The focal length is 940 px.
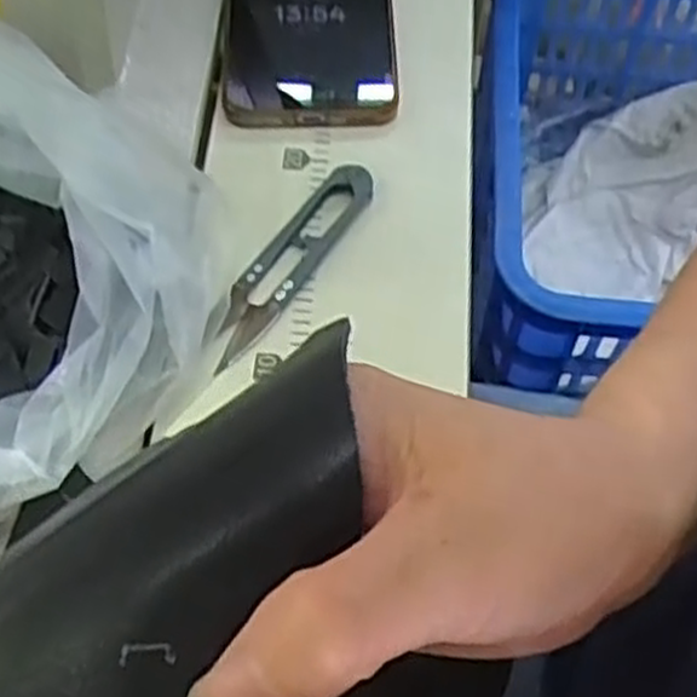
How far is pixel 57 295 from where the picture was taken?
1.095 feet

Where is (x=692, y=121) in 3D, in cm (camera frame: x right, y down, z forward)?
(34.6, -22.8, 91.8)

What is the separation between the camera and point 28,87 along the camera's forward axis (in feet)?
1.093

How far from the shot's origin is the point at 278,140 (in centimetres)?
40.2

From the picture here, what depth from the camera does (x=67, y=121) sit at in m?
0.339

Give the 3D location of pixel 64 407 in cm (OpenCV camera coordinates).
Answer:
(-9.0, 1.9, 30.4)

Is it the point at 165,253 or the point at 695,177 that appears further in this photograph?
the point at 695,177

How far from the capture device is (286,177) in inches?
15.64

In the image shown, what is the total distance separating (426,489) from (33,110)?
222mm

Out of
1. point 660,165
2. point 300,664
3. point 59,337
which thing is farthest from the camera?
point 660,165

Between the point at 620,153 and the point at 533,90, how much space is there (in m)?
0.113

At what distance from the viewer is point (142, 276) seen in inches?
12.96

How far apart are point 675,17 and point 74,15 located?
0.653m

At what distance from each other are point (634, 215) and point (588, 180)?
0.058 metres

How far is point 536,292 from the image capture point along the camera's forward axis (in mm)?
556

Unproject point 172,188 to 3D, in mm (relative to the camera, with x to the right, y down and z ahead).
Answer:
(-65, -60, 351)

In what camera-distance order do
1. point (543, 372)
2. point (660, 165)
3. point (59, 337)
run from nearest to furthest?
point (59, 337) < point (543, 372) < point (660, 165)

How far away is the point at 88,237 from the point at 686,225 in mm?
715

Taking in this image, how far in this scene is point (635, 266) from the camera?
2.937 ft

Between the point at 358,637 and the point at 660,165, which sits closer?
the point at 358,637

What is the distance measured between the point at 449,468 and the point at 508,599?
0.093 feet

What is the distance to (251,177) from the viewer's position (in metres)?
0.396

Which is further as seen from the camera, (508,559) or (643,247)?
(643,247)
